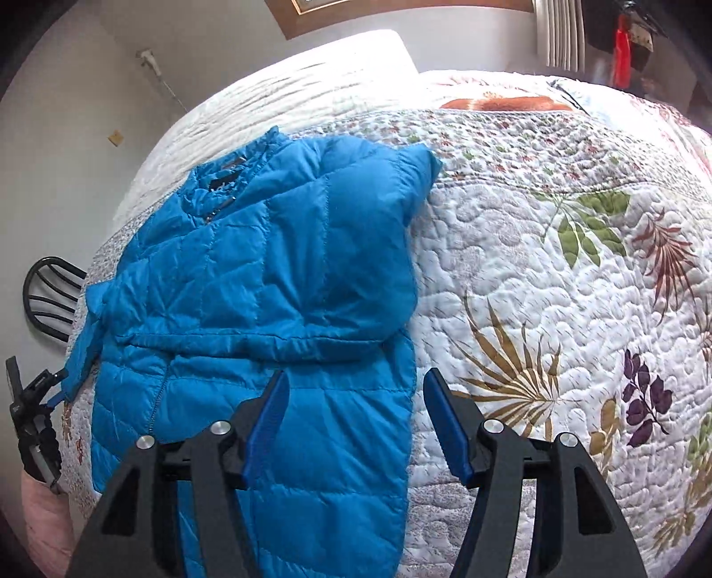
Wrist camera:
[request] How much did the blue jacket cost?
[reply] The photo doesn't show what the jacket cost, so I can't tell.
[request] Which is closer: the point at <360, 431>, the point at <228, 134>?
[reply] the point at <360, 431>
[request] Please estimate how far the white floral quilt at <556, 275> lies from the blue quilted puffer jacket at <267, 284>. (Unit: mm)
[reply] 235 millimetres
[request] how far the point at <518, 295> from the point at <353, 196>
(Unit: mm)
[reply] 140 millimetres
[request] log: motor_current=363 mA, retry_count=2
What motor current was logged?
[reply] 363 mA
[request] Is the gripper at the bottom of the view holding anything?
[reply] No, it looks empty.
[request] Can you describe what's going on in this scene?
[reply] A blue quilted jacket lies partly folded on a bed covered with a white quilt patterned with colorful leaves. Dark gripper fingers reach in from the bottom of the view, and another dark gripper device with part of a person's arm in a pink sleeve appears at the left edge. A black slatted chair back and pale walls are visible in the background.
